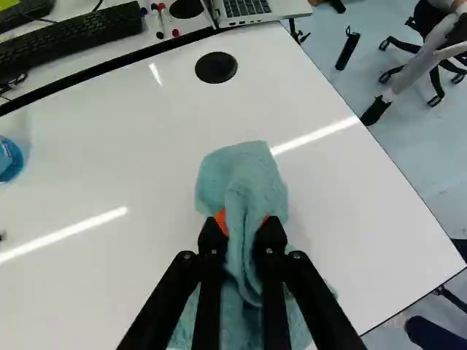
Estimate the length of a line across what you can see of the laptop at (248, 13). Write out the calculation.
True size ~ 23.2 cm
Edges: (210, 13), (311, 13)
Apparent size = 311 - 210 = 101 px
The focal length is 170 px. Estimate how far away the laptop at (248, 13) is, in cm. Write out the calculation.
Depth = focal length * true size / apparent size = 170 * 23.2 / 101 = 39.0 cm
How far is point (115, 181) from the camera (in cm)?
29.3
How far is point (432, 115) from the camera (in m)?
1.235
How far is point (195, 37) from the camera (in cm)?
39.9
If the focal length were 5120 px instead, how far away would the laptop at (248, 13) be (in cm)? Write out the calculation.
Depth = focal length * true size / apparent size = 5120 * 23.2 / 101 = 1176.1 cm
